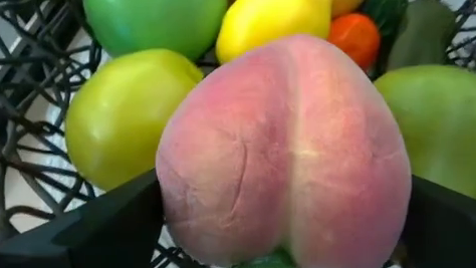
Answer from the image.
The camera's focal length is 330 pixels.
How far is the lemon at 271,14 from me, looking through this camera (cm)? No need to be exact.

Measured from the camera, the lemon at 271,14 is 16 cm away.

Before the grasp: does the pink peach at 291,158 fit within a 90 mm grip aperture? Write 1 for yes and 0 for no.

1

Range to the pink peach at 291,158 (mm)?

From where the picture was taken, the pink peach at 291,158 is about 80 mm away.

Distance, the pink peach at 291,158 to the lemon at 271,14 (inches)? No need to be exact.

A string stretched from the pink peach at 291,158 to the lemon at 271,14 would measure 4 in.

